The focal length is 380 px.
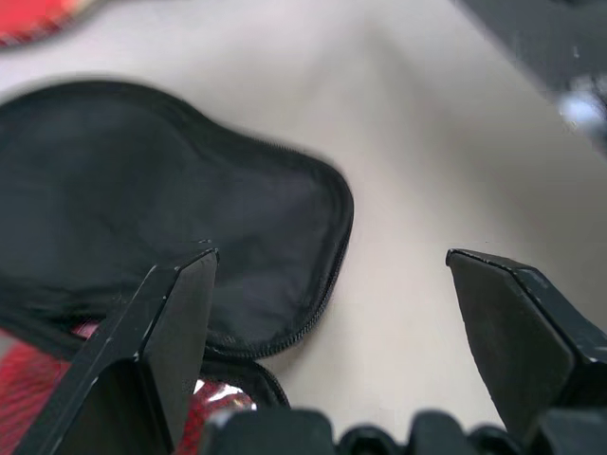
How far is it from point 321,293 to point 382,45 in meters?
0.183

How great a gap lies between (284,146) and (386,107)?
6.9cm

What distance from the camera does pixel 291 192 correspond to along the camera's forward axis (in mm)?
213

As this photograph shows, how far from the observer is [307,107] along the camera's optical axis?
24.3cm

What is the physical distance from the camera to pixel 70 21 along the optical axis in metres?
0.316

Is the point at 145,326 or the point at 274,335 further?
the point at 274,335

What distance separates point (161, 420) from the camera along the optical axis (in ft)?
0.211

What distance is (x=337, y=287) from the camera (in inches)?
7.32

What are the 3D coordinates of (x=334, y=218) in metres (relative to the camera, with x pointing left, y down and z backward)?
(-0.017, -0.006, -0.201)

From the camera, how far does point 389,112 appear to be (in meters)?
0.232

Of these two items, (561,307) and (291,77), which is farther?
(291,77)

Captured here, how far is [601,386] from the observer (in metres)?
0.057

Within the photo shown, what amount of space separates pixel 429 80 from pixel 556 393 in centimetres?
21.9

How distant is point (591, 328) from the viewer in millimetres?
62

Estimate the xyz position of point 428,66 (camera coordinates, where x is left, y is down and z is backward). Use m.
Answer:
(-0.082, -0.107, -0.244)

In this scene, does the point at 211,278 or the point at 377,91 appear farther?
the point at 377,91

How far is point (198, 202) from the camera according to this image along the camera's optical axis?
0.718 feet

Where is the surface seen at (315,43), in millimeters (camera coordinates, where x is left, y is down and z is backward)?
(-9, -134, -269)

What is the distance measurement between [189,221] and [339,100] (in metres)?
0.121

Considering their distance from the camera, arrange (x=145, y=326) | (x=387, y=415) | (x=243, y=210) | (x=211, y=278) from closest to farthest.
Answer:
(x=145, y=326) < (x=211, y=278) < (x=387, y=415) < (x=243, y=210)

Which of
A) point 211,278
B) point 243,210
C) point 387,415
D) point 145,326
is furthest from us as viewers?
point 243,210

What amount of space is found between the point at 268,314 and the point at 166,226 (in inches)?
3.22

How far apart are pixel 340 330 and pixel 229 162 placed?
0.396ft
